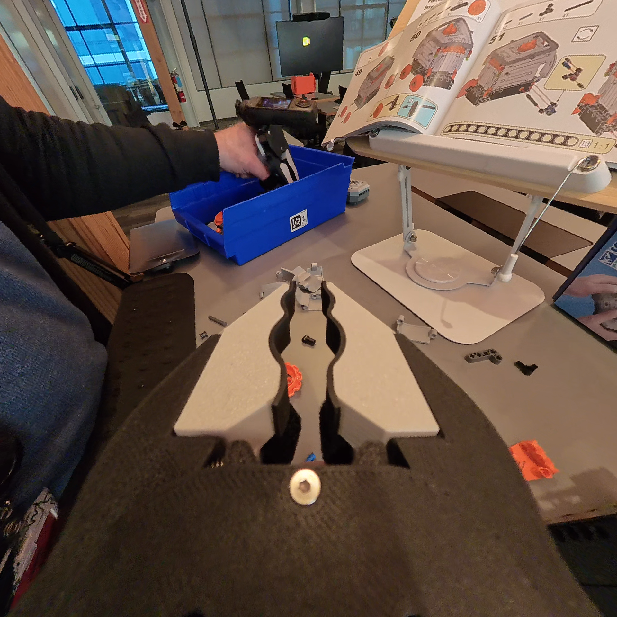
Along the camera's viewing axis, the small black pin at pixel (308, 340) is 305 millimetres out.
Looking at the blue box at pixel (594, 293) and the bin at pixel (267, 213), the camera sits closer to the blue box.
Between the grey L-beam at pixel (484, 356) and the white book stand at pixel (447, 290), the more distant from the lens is the white book stand.
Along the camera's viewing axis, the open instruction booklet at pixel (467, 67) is 248 millimetres out.
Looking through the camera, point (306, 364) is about 290 millimetres away.
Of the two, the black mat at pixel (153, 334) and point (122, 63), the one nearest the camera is the black mat at pixel (153, 334).
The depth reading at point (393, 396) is 72 millimetres.
